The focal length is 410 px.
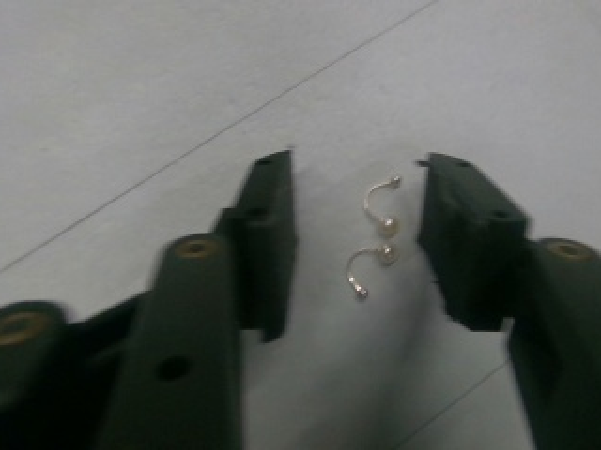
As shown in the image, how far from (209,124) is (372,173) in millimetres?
46

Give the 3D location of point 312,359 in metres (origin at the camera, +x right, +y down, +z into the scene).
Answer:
(0.003, 0.034, 0.103)

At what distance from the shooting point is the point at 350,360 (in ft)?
0.34

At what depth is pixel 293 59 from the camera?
113 mm

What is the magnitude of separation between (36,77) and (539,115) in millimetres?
138

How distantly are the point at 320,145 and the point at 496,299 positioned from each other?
0.06m

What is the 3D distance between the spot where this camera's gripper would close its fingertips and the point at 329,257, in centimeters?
1.4

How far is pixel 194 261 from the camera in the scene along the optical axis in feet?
0.23

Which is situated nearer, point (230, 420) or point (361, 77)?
point (230, 420)

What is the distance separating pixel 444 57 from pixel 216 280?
3.55 inches

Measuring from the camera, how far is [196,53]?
11.4cm

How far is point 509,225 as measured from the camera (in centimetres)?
6.6

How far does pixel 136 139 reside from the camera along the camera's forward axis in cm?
11.2

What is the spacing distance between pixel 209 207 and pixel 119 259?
2.6 cm

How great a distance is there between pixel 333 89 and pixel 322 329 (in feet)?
0.21

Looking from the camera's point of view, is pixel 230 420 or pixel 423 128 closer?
pixel 230 420

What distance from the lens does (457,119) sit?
0.11m

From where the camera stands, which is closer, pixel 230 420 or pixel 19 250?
pixel 230 420

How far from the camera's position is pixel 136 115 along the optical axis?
0.11 meters

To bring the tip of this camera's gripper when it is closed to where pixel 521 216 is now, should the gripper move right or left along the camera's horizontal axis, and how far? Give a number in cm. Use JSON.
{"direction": "right", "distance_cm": 2.5}

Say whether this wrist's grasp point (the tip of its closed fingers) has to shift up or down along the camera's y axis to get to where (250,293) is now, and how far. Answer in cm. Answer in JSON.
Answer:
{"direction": "down", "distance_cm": 1.7}

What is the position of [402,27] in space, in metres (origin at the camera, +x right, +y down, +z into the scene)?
(0.029, -0.056, 0.113)

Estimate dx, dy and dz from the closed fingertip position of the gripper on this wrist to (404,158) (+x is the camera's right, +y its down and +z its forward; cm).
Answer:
(1.5, -1.3, 0.1)

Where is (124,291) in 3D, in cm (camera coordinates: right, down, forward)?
(-4.4, 1.7, 10.6)

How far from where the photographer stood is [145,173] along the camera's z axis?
4.34 inches
